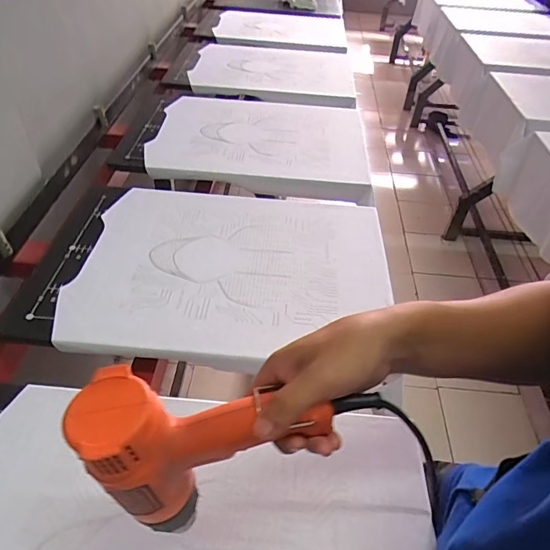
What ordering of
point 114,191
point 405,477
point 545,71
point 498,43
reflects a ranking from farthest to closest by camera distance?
point 498,43 → point 545,71 → point 114,191 → point 405,477

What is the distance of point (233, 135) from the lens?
1.120 metres

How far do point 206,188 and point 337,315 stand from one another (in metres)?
0.505

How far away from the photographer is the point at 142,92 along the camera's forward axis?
1.545m

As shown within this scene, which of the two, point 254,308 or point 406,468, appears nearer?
point 406,468

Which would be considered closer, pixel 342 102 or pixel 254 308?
pixel 254 308

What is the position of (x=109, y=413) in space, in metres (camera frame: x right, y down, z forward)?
(-0.111, 0.093, 0.284)

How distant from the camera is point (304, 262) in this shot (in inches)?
30.45

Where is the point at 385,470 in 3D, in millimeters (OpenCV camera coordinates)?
(133, 234, 506)

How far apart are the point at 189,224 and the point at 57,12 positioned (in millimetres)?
911

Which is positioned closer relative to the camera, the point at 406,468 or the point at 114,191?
the point at 406,468

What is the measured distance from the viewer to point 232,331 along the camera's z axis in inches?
25.53

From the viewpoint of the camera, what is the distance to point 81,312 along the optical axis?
25.99 inches

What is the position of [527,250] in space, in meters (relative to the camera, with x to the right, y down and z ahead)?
(1.356, -0.130, 2.276)

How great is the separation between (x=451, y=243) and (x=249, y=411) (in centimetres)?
235.7

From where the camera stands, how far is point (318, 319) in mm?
687

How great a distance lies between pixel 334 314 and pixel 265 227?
0.244 meters

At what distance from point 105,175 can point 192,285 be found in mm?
466

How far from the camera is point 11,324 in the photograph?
63.5 centimetres

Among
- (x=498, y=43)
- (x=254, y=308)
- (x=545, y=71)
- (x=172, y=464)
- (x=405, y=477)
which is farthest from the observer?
(x=498, y=43)

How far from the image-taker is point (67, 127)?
1368mm

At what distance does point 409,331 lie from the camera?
325 mm

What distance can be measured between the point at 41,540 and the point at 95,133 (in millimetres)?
951
